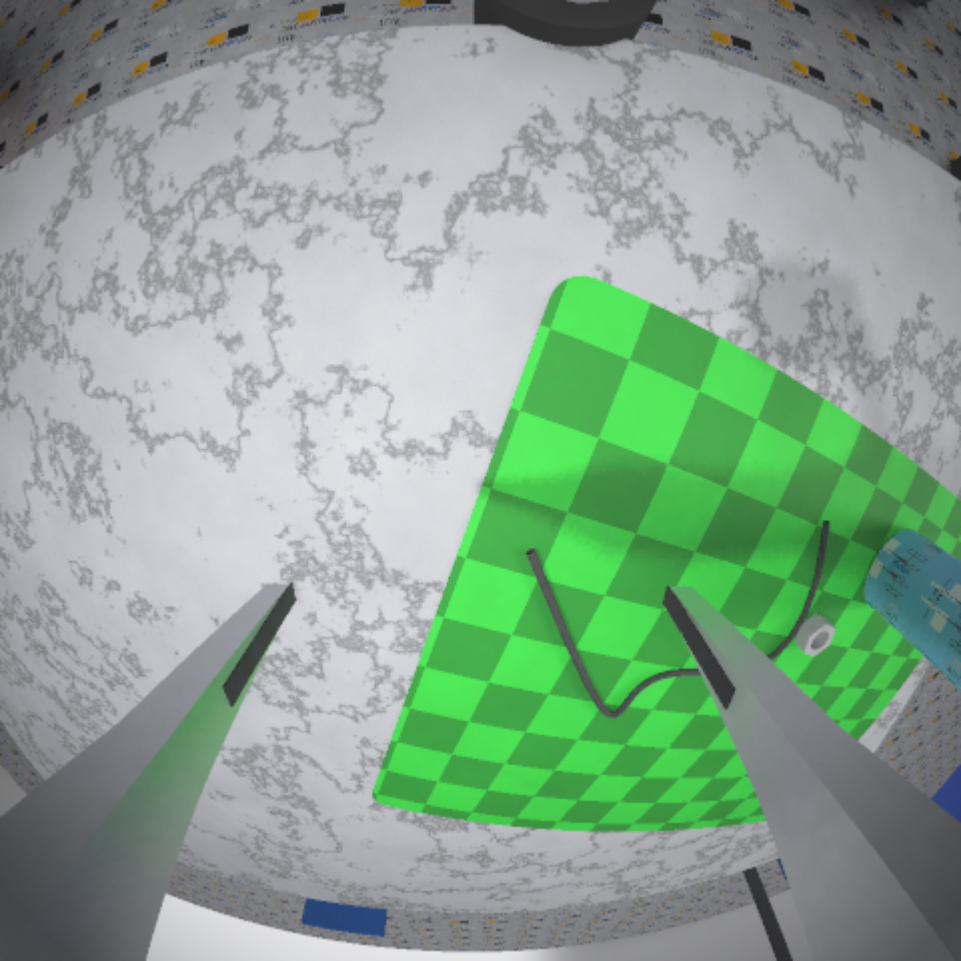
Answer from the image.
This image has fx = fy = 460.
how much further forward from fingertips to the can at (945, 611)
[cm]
That'd be 3.4 cm.
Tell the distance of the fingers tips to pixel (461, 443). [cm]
About 11.0 cm straight-line.
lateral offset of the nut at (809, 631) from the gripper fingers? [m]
0.223 m right, approximately.
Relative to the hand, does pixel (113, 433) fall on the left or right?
Should be left.
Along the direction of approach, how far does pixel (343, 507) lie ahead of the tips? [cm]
That'd be 10.8 cm.
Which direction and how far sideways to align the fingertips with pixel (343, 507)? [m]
Close to 0.069 m left.
